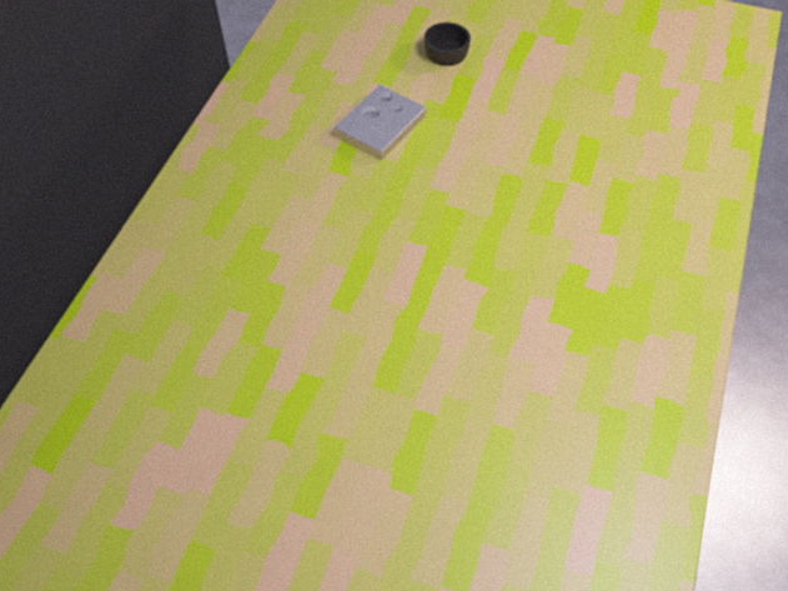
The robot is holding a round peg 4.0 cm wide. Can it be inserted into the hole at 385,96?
no
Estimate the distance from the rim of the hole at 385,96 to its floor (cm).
0.9
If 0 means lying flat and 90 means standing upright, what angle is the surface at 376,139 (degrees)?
0
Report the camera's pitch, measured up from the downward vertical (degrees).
35
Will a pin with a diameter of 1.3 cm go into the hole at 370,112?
yes
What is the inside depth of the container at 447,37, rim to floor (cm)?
2.5
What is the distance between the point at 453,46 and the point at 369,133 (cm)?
22.8
